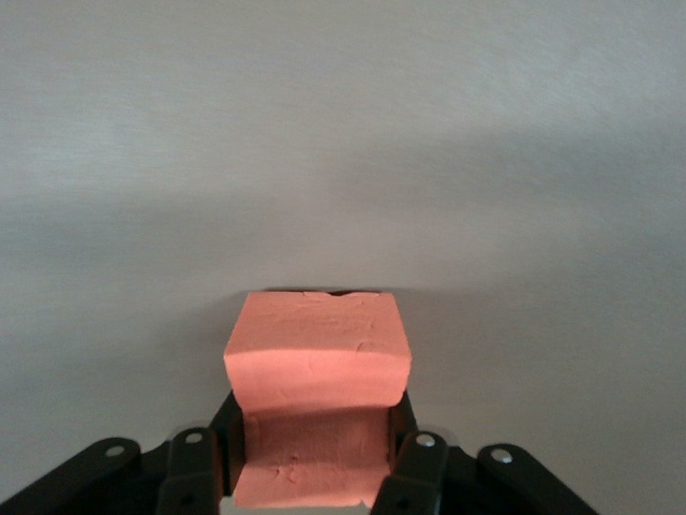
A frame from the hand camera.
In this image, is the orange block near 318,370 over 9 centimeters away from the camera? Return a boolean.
true
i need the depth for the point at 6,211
17.9 centimeters
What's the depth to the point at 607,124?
17.5 centimeters
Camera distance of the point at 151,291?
18.9 centimeters
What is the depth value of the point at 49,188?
17.6 centimeters
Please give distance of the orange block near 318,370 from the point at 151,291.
9.9 centimeters
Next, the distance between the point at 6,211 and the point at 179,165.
7.9 centimeters
